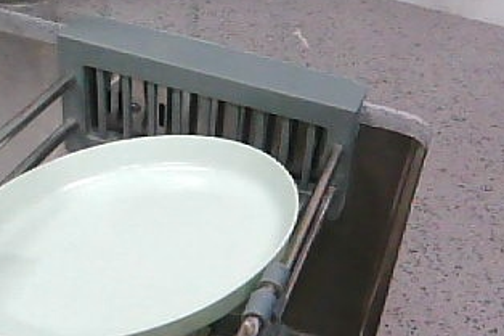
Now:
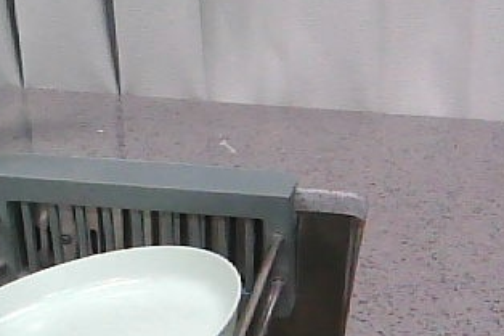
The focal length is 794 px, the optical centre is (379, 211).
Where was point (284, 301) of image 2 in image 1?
[336, 204]
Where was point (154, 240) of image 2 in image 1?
[219, 125]
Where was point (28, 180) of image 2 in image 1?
[104, 50]
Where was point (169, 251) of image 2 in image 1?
[232, 147]
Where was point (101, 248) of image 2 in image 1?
[168, 121]
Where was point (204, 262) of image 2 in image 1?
[265, 167]
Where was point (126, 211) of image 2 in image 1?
[194, 95]
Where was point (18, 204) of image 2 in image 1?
[93, 70]
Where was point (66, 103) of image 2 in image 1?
out of view
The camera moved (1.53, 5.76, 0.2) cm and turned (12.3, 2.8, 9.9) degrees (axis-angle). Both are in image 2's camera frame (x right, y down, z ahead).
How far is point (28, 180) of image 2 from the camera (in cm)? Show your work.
In image 1: (104, 50)
Lens distortion: small
Without the rotation = (104, 50) rotated by (-12.3, -2.8, -9.9) degrees = (55, 273)
Shift in y = 273 − 180 = 93 px
Pixels from centre = 273 − 211 = 62 px
Depth = (focal length × move down − pixels from centre × move ahead) ÷ shift = (794 × 5.76 − 62 × 0.2) ÷ 93 = (4573.44 − 12.4) ÷ 93 = 4561.04 ÷ 93 = 49.0 cm
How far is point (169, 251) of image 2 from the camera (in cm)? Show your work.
In image 1: (232, 147)
Lens distortion: small
Without the rotation = (232, 147) rotated by (-12.3, -2.8, -9.9) degrees = (196, 348)
Shift in y = 348 − 251 = 97 px
Pixels from centre = 348 − 211 = 137 px
Depth = (focal length × move down − pixels from centre × move ahead) ÷ shift = (794 × 5.76 − 137 × 0.2) ÷ 97 = (4573.44 − 27.4) ÷ 97 = 4546.04 ÷ 97 = 46.9 cm
